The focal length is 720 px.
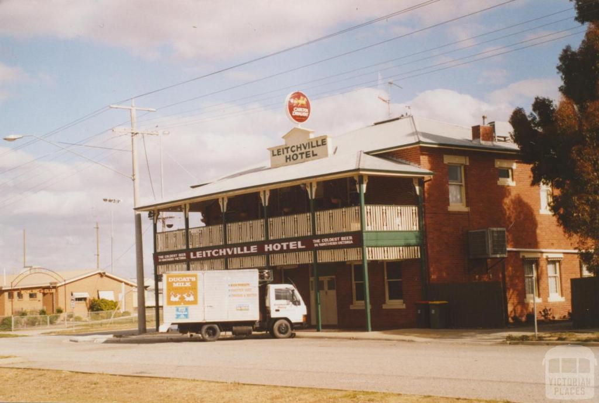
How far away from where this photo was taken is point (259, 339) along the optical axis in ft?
85.3

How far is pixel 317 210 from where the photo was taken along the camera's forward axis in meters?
31.2

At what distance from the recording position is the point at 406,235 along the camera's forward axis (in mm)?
27203

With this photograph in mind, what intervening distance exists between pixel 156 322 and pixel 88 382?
19327 mm

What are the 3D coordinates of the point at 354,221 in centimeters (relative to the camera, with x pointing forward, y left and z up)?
(2673, -205, -73)

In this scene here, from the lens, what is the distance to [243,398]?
10.8 metres

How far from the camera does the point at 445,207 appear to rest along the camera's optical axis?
94.0 feet

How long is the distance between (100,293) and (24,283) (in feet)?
23.7

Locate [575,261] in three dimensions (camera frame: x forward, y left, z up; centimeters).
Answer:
(3316, -1270, -276)

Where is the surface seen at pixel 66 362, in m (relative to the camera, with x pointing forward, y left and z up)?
(18.91, 6.12, -4.22)

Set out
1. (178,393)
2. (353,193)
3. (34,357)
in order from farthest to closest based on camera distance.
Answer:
(353,193) → (34,357) → (178,393)

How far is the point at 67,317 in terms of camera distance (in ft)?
203

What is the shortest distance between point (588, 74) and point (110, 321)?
147 feet

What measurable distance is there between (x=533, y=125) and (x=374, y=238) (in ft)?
22.8

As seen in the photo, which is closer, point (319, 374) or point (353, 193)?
point (319, 374)

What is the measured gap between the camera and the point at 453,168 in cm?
2948

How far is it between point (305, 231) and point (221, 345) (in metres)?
7.11

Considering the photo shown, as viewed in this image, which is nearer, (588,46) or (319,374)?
(319,374)

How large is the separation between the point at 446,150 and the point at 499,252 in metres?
4.59

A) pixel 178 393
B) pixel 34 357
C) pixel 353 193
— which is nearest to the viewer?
pixel 178 393

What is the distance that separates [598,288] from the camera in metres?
23.4

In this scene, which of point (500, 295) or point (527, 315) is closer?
point (500, 295)

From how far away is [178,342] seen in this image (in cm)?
2678
